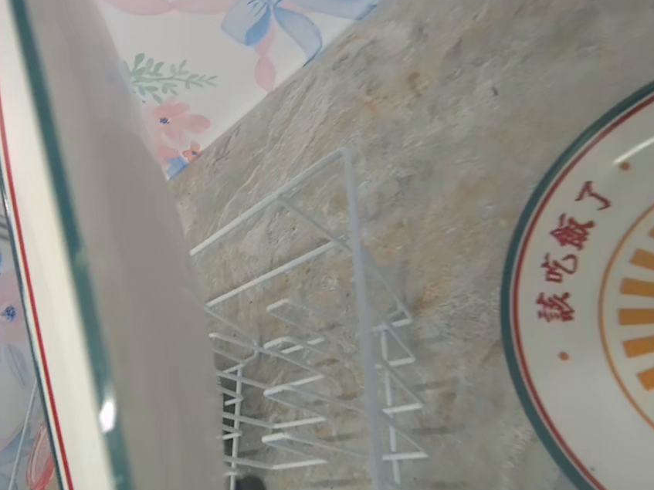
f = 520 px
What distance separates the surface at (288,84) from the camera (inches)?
It's 23.1 in away.
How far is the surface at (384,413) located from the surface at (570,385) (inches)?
4.6 in or so.
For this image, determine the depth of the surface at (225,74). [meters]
Roughly 0.616 m from the viewpoint.
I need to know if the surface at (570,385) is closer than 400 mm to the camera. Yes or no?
yes
